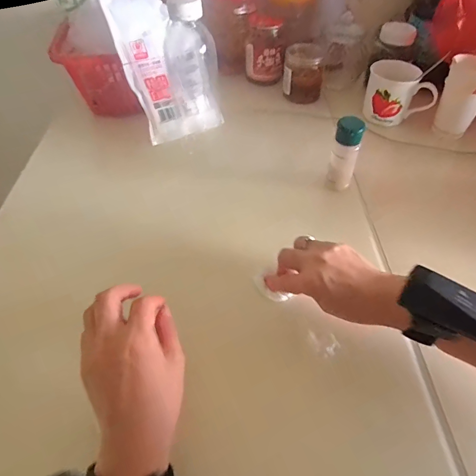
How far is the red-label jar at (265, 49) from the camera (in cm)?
70.2
